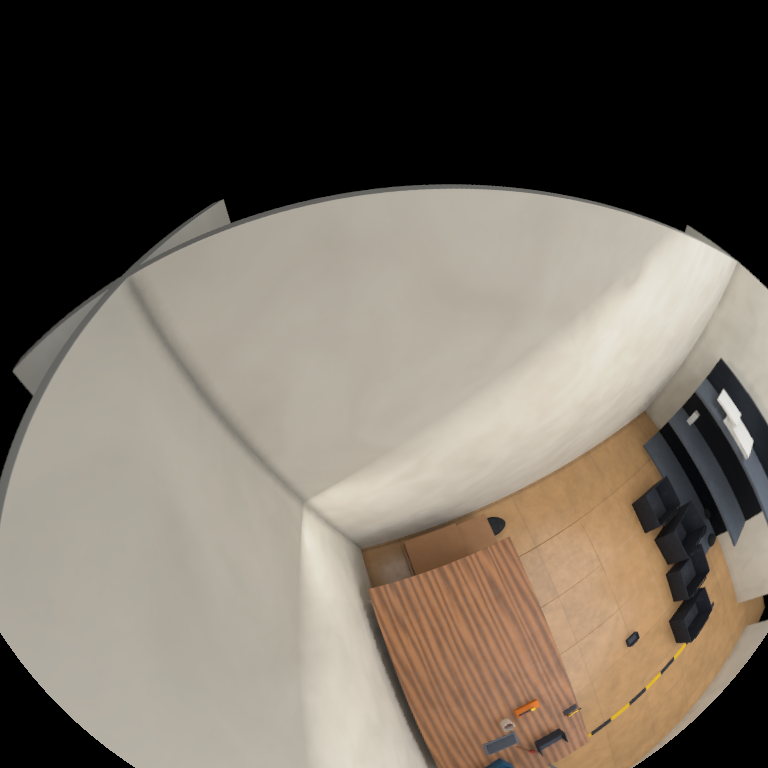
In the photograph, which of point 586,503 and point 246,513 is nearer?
point 246,513

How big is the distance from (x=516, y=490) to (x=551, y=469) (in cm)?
42.6

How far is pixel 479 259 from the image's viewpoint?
0.462 meters

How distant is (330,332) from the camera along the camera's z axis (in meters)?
0.493

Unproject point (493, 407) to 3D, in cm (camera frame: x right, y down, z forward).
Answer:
(37.7, 8.1, 89.8)

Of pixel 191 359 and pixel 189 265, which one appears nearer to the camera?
pixel 189 265

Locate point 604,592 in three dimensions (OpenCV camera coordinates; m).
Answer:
(2.195, 2.076, 1.537)

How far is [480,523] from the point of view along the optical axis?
210.9 centimetres

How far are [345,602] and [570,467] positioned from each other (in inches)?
108.29

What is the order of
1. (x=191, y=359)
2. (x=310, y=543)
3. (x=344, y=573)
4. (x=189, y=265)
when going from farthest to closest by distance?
1. (x=344, y=573)
2. (x=310, y=543)
3. (x=191, y=359)
4. (x=189, y=265)

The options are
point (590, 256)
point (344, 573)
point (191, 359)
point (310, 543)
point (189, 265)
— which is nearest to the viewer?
point (189, 265)

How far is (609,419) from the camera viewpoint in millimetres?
1905

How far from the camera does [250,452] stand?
2.213ft

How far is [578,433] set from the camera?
1.711 m

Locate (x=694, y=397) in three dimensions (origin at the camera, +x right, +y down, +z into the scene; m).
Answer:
(3.860, 0.168, 1.838)

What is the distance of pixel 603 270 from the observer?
56.1 cm

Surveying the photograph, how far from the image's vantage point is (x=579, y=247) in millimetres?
487

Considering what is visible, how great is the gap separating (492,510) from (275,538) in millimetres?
2357

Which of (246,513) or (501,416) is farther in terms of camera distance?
(501,416)

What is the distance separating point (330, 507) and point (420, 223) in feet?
3.815

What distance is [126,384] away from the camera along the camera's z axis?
0.263 meters

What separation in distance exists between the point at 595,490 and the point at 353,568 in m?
2.674

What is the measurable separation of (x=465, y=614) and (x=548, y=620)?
1352 mm
